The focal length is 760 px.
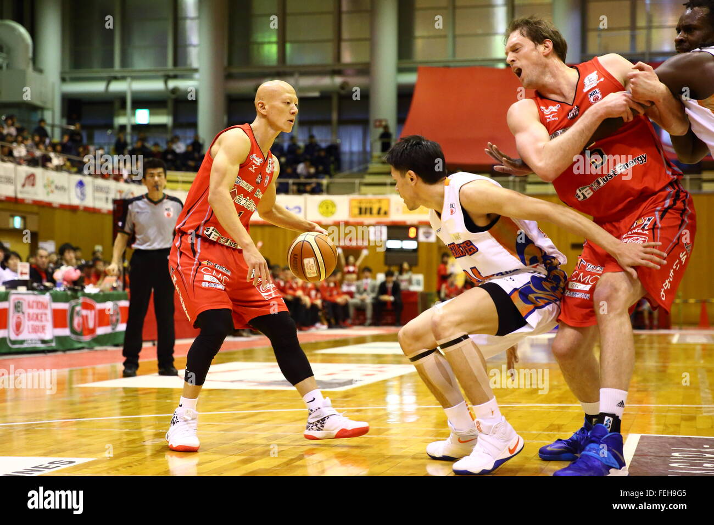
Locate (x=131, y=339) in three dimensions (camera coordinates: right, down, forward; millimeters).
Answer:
(-2139, 732, 7164)

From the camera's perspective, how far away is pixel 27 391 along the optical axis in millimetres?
5984

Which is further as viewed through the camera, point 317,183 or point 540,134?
point 317,183

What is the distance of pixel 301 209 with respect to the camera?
21.6 meters

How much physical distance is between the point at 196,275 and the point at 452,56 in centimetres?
2327

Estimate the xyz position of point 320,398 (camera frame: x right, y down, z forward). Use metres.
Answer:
(-0.19, 0.71, 3.92)

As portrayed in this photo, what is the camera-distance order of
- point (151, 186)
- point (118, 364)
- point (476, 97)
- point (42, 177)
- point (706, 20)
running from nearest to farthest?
1. point (706, 20)
2. point (151, 186)
3. point (118, 364)
4. point (42, 177)
5. point (476, 97)

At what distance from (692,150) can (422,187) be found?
115cm

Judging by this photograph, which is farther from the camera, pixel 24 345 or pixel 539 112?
pixel 24 345

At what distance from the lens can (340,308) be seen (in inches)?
725

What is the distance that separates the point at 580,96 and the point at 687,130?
450 millimetres

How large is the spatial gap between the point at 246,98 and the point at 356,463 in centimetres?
2582

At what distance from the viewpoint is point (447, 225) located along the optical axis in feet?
10.6

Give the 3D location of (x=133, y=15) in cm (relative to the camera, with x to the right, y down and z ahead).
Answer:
(-807, -892, 2728)

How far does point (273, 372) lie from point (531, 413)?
11.0ft

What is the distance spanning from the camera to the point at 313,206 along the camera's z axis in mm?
21734

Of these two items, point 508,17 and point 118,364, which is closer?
point 118,364

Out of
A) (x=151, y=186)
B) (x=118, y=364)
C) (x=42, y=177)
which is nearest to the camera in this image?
(x=151, y=186)

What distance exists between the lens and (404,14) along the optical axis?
2591 centimetres

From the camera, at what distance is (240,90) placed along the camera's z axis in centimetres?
2633

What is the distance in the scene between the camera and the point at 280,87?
3990mm

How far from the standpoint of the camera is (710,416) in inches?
181
